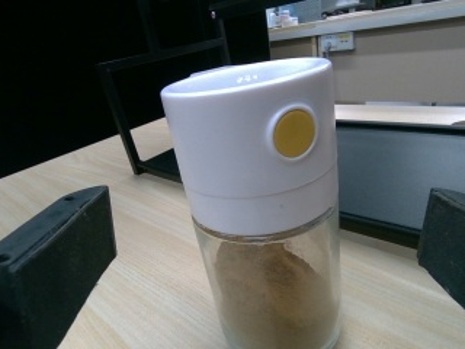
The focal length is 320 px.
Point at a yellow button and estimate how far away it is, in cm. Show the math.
Position in the image: (294, 133)
Edges: (294, 109), (294, 157)
Size in the image = 157 − 109 = 48 px
Physical size ≈ 1.6 cm
Depth = focal length × physical size ÷ size in the image = 320 × 1.6 ÷ 48 = 10.7 cm
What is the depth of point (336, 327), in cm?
15.9
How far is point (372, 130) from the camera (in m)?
0.42
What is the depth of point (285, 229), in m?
0.12
